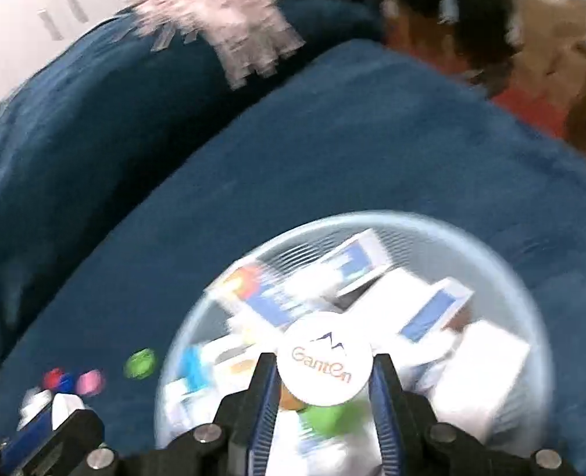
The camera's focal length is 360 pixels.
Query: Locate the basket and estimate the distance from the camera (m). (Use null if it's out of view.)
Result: (535, 329), 0.160 metres
